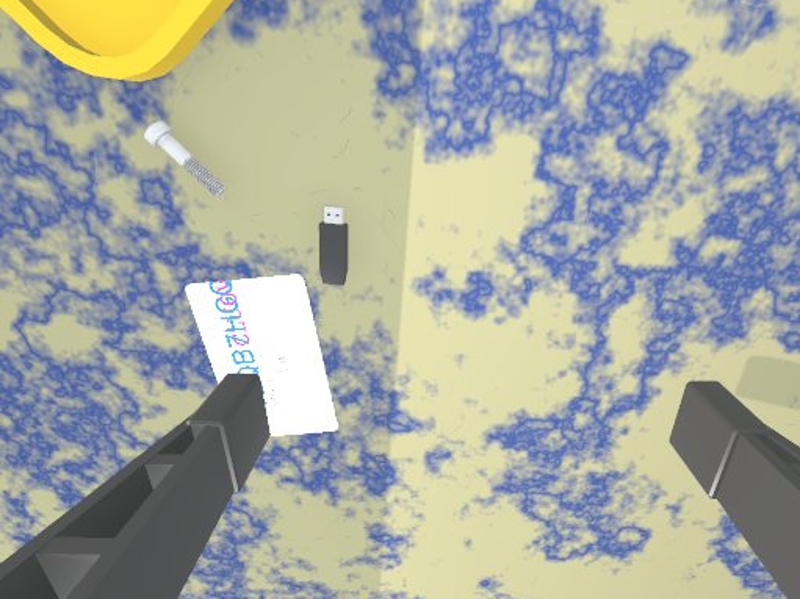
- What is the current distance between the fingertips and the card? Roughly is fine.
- 13 centimetres
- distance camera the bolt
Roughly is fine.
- 17 centimetres
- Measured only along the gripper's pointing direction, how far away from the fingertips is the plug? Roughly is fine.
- 9 centimetres
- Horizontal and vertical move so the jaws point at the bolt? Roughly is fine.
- left: 11 centimetres; up: 5 centimetres
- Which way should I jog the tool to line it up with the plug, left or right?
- left
